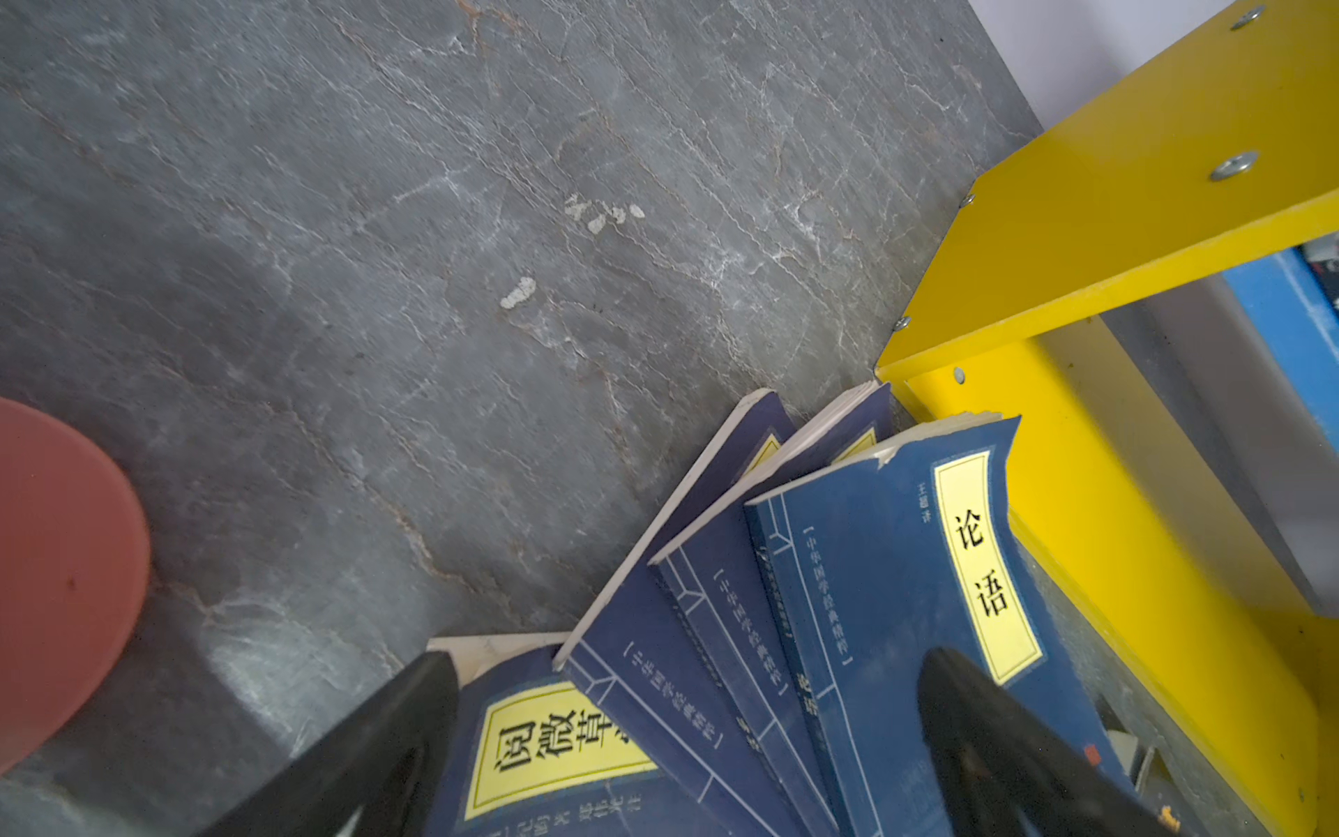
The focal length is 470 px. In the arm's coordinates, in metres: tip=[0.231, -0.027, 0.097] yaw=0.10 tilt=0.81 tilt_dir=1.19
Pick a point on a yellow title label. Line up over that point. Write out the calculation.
Yellow title label: at (1006, 637)
Going straight down, the gripper lands at: (583, 628)
Offset right in the picture ~ 0.182 m
Offset up in the picture ~ -0.015 m
Picture right, in the arm's axes = (cos(yaw), sin(yaw)) = (cos(0.10), sin(0.10)) = (0.995, 0.100)
Picture up, in the arm's axes = (-sin(yaw), cos(yaw)) = (-0.100, 0.995)
Move = offset right * picture right + offset up * picture up = 0.182 * (0.995, 0.100) + (-0.015) * (-0.100, 0.995) = (0.183, 0.003) m
Goal = tip + move = (0.231, -0.027) + (0.183, 0.003) = (0.414, -0.024) m
Distance to move = sqrt(0.183**2 + 0.003**2) = 0.183 m
Lined up already (within 0.02 m)? 0.183 >= 0.02, so no
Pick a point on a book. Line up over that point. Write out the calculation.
Book: at (886, 542)
Going straight down, the gripper lands at: (583, 628)
Offset right in the picture ~ 0.115 m
Offset up in the picture ~ 0.024 m
Picture right, in the arm's axes = (cos(yaw), sin(yaw)) = (cos(0.10), sin(0.10)) = (0.995, 0.100)
Picture up, in the arm's axes = (-sin(yaw), cos(yaw)) = (-0.100, 0.995)
Move = offset right * picture right + offset up * picture up = 0.115 * (0.995, 0.100) + 0.024 * (-0.100, 0.995) = (0.112, 0.035) m
Goal = tip + move = (0.231, -0.027) + (0.112, 0.035) = (0.343, 0.008) m
Distance to move = sqrt(0.112**2 + 0.035**2) = 0.117 m
Lined up already (within 0.02 m)? 0.117 >= 0.02, so no
